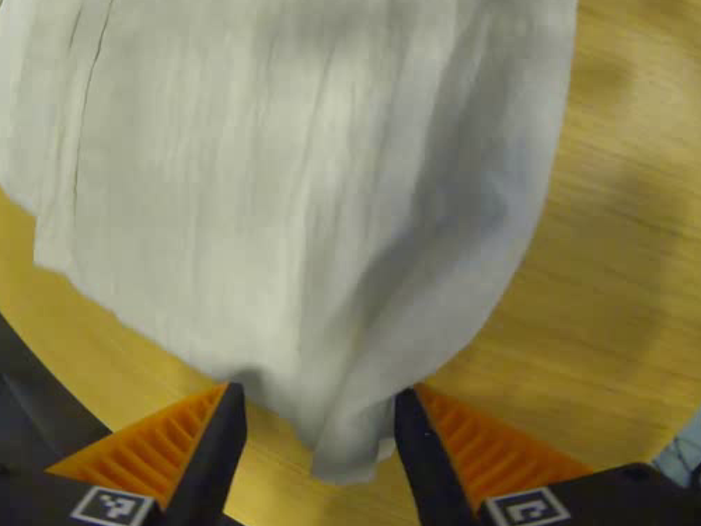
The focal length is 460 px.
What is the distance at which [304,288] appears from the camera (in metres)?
0.151

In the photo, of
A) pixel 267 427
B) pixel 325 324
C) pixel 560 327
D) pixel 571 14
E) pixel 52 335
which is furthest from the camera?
pixel 52 335

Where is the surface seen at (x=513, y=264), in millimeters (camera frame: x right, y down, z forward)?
(48, 2, 126)

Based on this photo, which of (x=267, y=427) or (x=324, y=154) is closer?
(x=324, y=154)

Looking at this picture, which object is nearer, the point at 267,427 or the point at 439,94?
the point at 439,94

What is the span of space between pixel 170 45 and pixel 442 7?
4.68 inches

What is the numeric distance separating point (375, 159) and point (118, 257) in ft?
0.472

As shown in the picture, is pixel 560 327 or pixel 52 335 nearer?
pixel 560 327

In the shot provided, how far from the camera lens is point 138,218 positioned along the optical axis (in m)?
0.186

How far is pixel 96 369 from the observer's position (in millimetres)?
239

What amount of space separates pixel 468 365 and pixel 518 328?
0.84 inches

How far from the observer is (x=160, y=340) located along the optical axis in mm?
198

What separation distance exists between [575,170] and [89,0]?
0.261 metres

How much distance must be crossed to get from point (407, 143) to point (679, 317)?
105 mm

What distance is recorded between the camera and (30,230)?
0.254 metres

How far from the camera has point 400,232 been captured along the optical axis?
13.3cm

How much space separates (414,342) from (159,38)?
174mm

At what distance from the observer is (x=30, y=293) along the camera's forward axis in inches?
10.54

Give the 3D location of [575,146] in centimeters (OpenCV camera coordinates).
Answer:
(6.5, -3.5, 11.2)

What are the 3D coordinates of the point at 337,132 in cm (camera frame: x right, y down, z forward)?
(-0.4, -4.6, 13.3)

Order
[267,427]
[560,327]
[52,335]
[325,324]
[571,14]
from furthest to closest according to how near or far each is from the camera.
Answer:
[52,335], [267,427], [325,324], [560,327], [571,14]

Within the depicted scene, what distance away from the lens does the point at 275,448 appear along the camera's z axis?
0.591 ft

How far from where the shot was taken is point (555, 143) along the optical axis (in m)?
0.112
